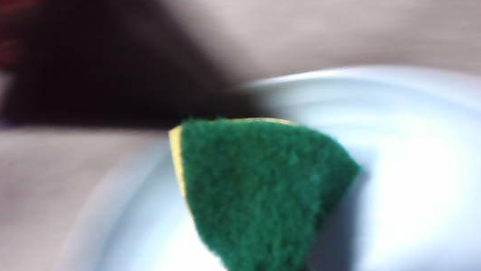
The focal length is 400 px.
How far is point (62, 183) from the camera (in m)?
0.313
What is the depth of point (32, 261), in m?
0.285
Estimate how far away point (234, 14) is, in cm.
37.1
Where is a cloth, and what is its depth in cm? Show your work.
Pixel: (257, 196)
Opposite edges: (169, 143), (316, 231)
Size in pixels = √((316 - 169)² + (231 - 143)²) = 171 px
Real size ≈ 5.3 cm
Distance = focal length · real size / size in pixels = 400 · 5.3 / 171 = 12.4 cm
